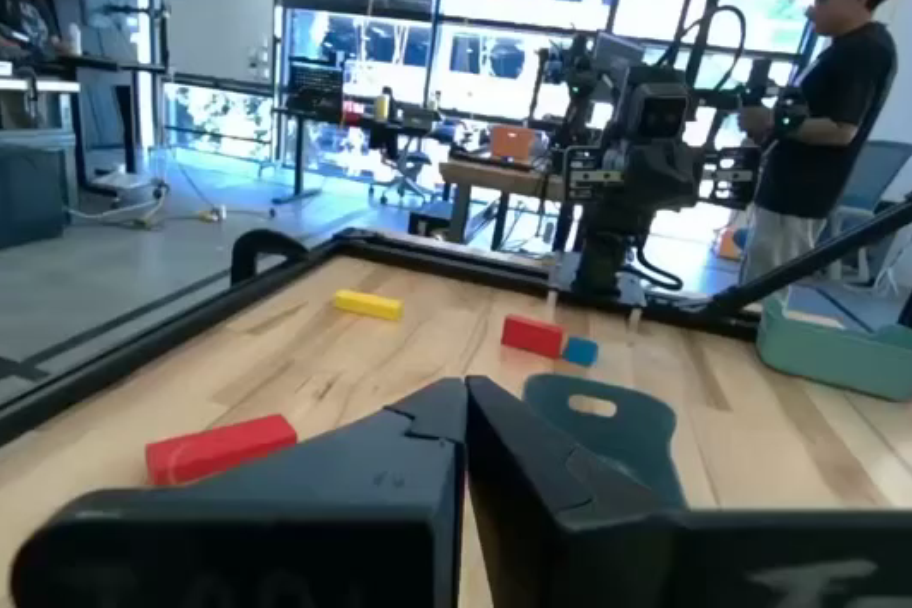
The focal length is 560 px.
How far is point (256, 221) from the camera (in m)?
3.994
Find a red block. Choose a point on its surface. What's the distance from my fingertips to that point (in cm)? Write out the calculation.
Where the fingertips would meet: at (461, 402), depth ≈ 11.0 cm
Red block: at (189, 456), depth ≈ 34.2 cm
Ahead = object depth − fingertip depth = 34.2 − 11.0 = 23.2 cm
Right of the fingertips ≈ -14.7 cm
Down from the fingertips ≈ 7.4 cm
Straight-line distance = √(ahead² + right² + down²) = √(23.2² + (-14.7)² + 7.4²) = 28.4 cm
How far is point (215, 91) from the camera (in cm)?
470.5
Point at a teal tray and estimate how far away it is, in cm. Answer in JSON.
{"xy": [878, 362], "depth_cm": 57.8}
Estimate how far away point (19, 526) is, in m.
0.292
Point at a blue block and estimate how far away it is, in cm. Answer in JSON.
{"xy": [582, 351], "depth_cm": 57.5}
